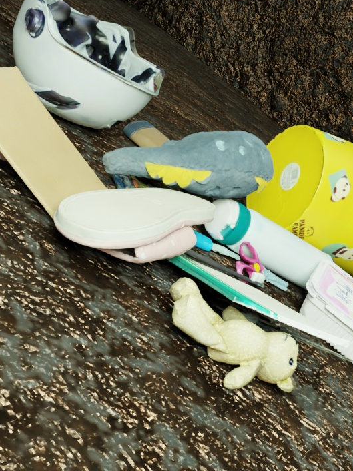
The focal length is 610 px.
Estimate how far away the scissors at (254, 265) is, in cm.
86.1
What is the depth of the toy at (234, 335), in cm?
58.6
